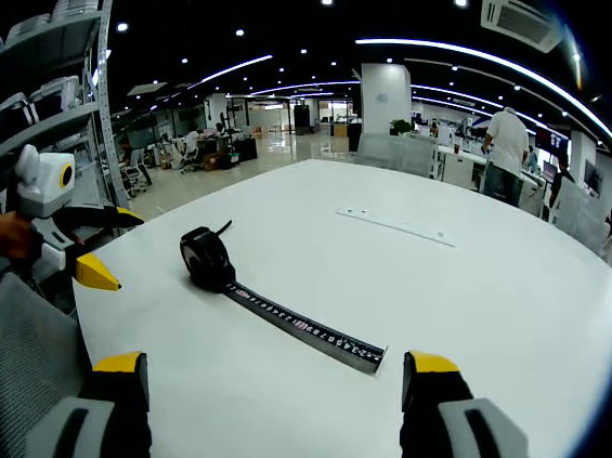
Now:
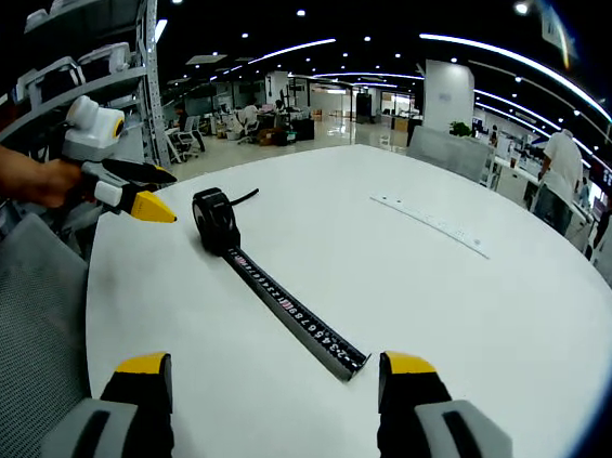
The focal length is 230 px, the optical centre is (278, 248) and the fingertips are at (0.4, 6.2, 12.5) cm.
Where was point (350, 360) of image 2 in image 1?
[372, 356]
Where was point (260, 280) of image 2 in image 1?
[268, 309]
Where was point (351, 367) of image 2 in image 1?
[374, 361]
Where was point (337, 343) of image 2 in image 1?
[356, 346]
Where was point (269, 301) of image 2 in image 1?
[284, 326]
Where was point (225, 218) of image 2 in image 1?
[221, 255]
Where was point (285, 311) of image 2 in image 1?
[302, 331]
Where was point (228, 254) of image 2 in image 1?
[227, 290]
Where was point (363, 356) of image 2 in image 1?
[381, 350]
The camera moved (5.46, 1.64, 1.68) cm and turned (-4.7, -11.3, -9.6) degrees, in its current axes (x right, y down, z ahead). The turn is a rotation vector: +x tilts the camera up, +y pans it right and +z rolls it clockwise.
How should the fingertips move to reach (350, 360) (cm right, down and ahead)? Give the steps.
Same point in image 1: (372, 356)
Lens distortion: too large to triangulate
Estimated depth ≈ 17.2 cm
Right of the camera ≈ 6.2 cm
Down from the camera ≈ 9.6 cm
From the fingertips = (right, down, depth) - fingertips = (6.2, 9.6, 17.2) - (0.4, 6.2, 12.5) = (5.8, 3.4, 4.7) cm
Between the fingers? no
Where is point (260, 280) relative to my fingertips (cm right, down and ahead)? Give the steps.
Same point in image 1: (268, 309)
Lens distortion: small
With the camera's turn undone = (268, 309) rotated by (4.7, 11.3, 9.6) degrees = (305, 291)
Disparity in x = 305 - 260 = 45 px
Pixels from centre = 305 - 278 = 27 px
Depth = (focal length * move right - pixels from centre * move ahead) / disparity = (230 * 5.46 - 27 * 1.68) / 45 = (1255.8 - 45.36) / 45 = 1210.44 / 45 = 26.9 cm
Right of the camera = (x - centre x) * depth / focal length = (260 - 278) * 26.9 / 230 = -2.1 cm
Down from the camera = (y - centre y) * depth / focal length = (280 - 248) * 26.9 / 230 = 3.7 cm
From the fingertips = (right, down, depth) - fingertips = (-2.1, 3.7, 26.9) - (0.4, 6.2, 12.5) = (-2.5, -2.5, 14.4) cm
Between the fingers? no
